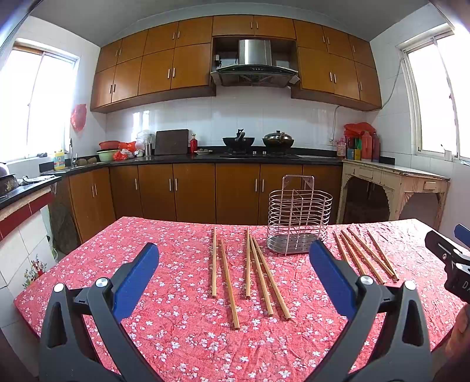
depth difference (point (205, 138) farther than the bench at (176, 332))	184 centimetres
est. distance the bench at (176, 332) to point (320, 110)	236 centimetres
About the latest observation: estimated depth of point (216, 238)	46 centimetres
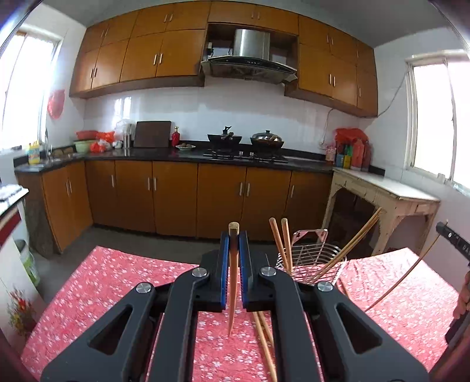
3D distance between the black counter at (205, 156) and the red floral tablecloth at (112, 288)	126 centimetres
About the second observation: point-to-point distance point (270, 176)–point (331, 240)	80 centimetres
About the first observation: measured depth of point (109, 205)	157 centimetres
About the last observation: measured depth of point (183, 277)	7 centimetres
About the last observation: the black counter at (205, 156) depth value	145 centimetres
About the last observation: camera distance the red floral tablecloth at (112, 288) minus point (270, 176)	-114 centimetres
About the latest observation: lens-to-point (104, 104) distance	163 centimetres
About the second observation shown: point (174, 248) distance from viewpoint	146 centimetres
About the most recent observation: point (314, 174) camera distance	146 centimetres
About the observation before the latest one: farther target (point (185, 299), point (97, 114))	point (97, 114)
